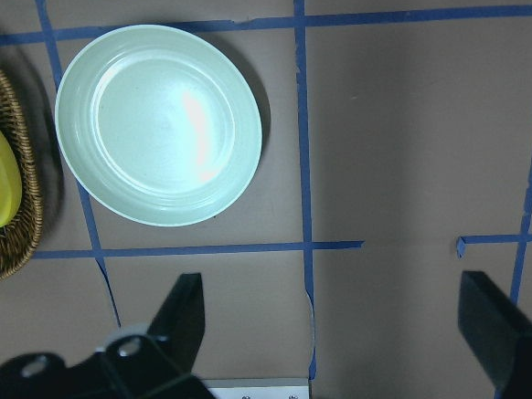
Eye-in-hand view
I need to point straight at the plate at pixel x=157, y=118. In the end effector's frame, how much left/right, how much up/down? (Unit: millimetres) left 157, then up 43
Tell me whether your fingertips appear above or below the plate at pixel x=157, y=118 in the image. below
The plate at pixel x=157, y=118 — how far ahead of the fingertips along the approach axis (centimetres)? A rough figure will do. 27
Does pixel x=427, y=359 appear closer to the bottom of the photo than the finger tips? yes
